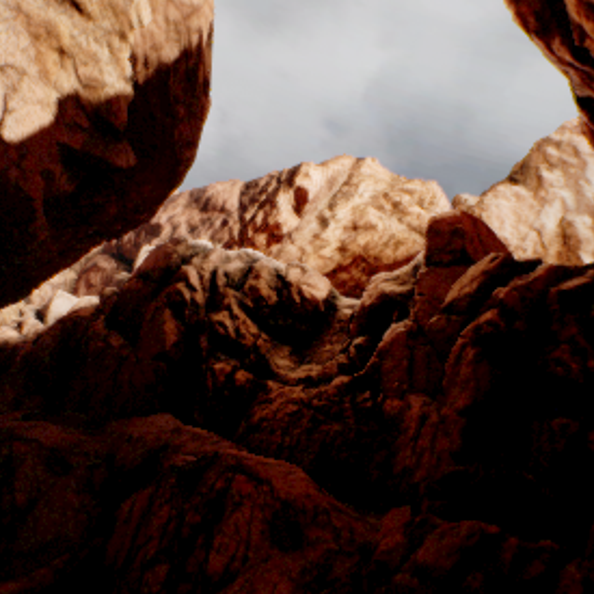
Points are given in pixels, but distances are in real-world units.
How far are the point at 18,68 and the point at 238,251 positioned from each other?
22051 millimetres

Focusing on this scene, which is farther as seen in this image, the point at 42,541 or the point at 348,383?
the point at 348,383

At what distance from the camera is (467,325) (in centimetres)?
2589

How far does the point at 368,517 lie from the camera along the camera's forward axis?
2223 centimetres

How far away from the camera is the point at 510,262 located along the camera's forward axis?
2693cm

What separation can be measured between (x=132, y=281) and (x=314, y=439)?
44.6 ft

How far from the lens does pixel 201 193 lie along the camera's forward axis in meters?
43.6

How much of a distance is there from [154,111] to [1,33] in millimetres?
6531

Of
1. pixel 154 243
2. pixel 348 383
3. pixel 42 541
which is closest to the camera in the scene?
pixel 42 541

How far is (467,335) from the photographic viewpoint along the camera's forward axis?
24679mm

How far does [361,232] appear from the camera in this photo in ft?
132

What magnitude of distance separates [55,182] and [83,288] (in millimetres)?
27030

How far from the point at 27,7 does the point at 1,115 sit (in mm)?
3167

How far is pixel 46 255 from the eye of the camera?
19803mm

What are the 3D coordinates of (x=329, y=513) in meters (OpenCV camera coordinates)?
(0.93, 6.42, 20.11)

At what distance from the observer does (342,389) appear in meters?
28.8

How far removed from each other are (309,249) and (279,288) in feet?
17.5

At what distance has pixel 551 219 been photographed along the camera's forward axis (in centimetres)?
4668

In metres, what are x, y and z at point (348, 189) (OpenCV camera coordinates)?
(3.09, -6.51, 43.24)

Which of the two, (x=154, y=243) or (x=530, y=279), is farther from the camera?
(x=154, y=243)

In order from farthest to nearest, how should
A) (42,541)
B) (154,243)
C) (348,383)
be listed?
(154,243) > (348,383) > (42,541)

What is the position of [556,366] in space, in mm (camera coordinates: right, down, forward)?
(8708, 2407, 23721)
